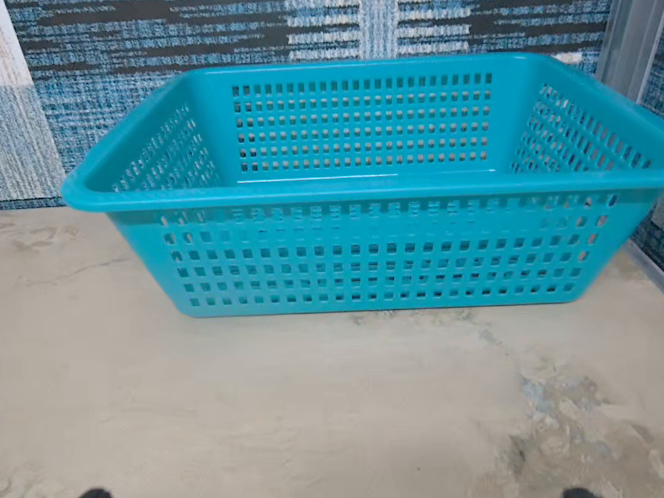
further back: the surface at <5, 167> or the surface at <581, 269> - The surface at <5, 167>.
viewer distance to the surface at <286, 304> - 29.9 cm.
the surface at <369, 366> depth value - 27.4 cm.
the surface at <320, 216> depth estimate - 24.6 cm.
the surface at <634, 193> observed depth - 23.9 cm.
